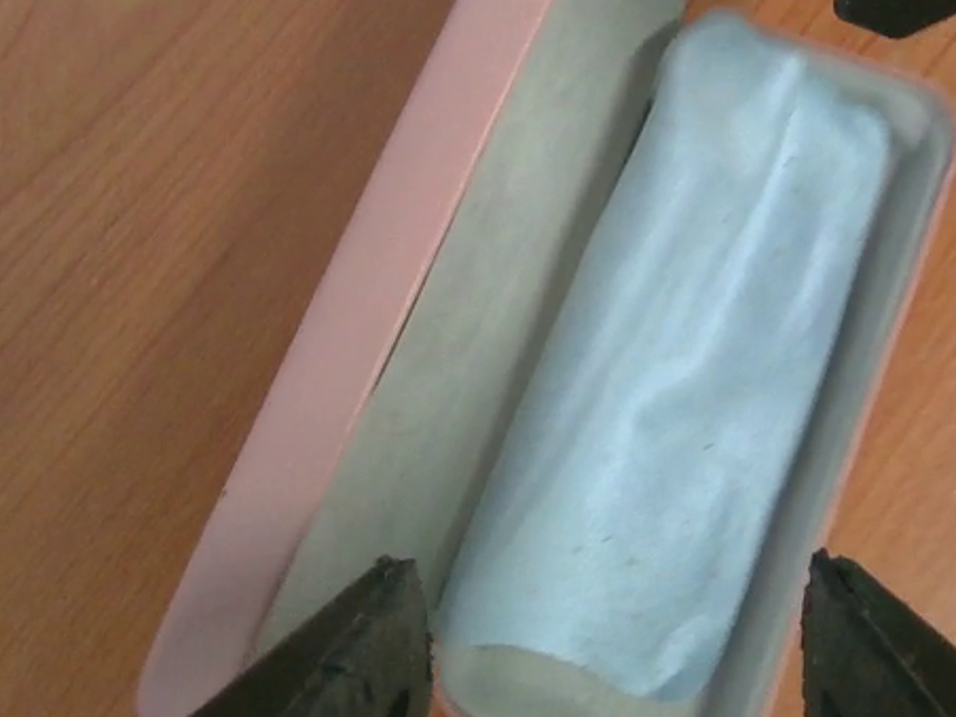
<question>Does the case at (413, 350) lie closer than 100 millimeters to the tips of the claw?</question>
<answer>yes</answer>
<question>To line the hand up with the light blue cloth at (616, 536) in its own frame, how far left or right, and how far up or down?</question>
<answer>It's 1 millimeter to the right and 46 millimeters down.</answer>
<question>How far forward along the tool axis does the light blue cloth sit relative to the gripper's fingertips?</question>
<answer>69 millimeters in the pointing direction.</answer>
